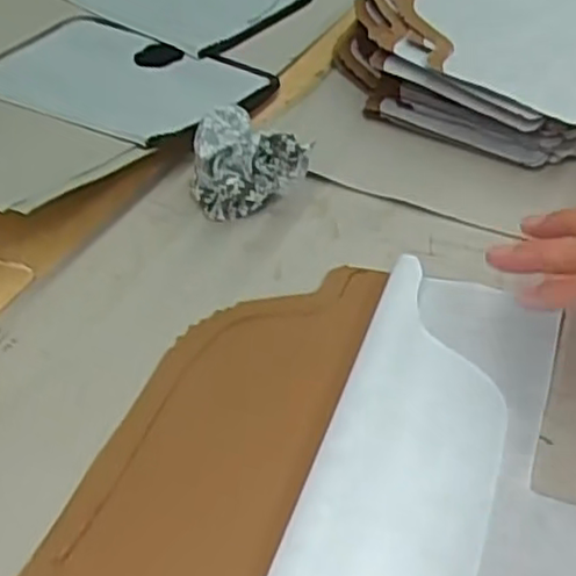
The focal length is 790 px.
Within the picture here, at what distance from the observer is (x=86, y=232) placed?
0.485 meters

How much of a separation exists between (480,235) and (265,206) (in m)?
0.128

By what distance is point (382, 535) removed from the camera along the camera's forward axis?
0.323 metres

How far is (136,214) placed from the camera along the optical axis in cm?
49.2

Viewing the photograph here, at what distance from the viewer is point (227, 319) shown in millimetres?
423

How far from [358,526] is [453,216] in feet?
0.660

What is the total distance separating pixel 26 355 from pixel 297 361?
14.6 centimetres

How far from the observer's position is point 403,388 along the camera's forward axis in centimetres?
37.2

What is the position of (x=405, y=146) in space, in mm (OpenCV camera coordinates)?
(77, -93, 515)

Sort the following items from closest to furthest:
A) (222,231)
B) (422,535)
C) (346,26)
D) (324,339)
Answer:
(422,535)
(324,339)
(222,231)
(346,26)

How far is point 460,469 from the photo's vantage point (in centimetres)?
34.5

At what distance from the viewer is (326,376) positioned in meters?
0.402

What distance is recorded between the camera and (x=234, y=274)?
1.474 ft

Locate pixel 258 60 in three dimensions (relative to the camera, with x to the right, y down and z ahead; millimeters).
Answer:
(-22, -172, 592)

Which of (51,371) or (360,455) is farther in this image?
(51,371)

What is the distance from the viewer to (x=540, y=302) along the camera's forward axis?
1.158ft

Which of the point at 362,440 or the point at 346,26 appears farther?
the point at 346,26

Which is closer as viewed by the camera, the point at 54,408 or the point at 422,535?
the point at 422,535

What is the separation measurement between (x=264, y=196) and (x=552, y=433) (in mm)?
213

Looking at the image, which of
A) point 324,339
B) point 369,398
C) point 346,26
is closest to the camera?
point 369,398

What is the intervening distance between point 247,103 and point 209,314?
20.1 cm

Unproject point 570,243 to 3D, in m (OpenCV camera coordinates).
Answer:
(0.126, -0.020, 0.352)

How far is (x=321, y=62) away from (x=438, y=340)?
0.270 meters
